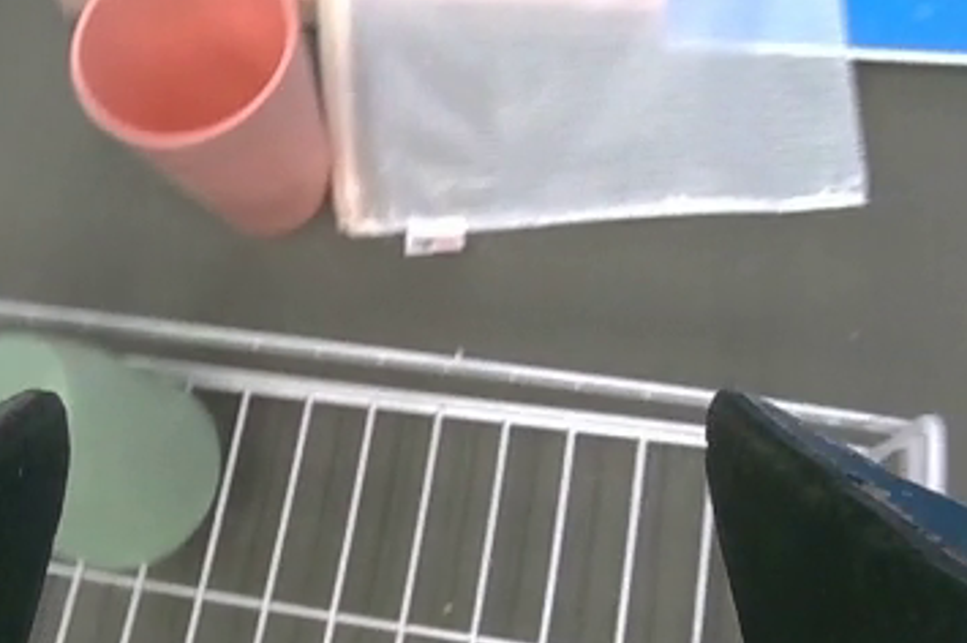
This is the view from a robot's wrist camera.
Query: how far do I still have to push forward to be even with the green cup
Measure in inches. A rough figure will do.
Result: 4 inches
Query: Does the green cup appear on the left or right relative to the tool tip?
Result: left
